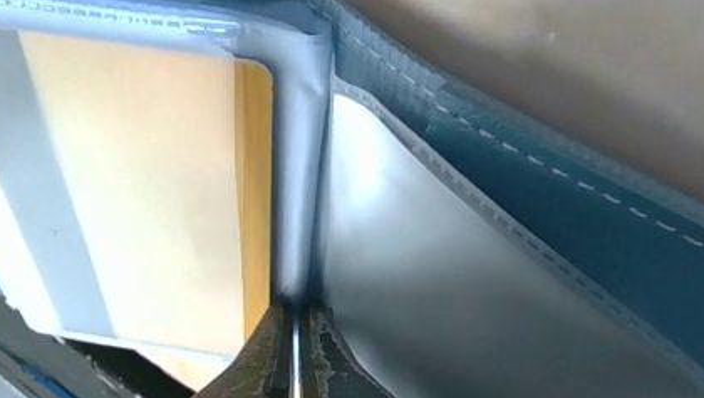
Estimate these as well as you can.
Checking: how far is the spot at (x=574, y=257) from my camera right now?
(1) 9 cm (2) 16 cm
(1) 9 cm
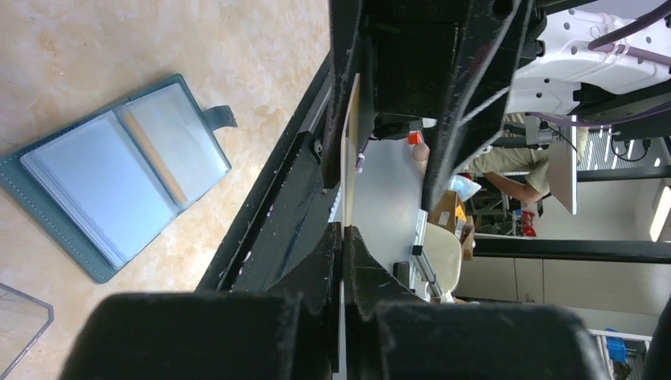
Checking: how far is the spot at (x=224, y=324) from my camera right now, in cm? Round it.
3 cm
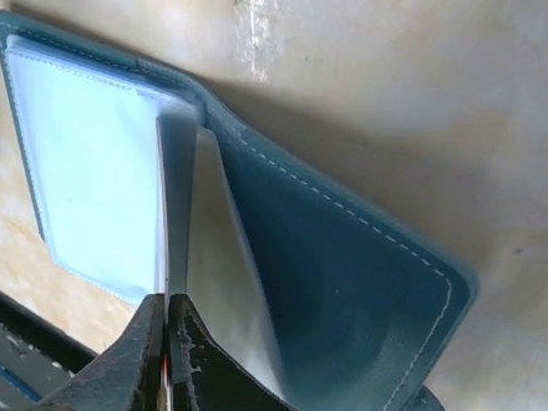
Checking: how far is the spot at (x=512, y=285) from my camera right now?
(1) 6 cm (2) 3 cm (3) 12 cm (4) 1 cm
(3) 12 cm
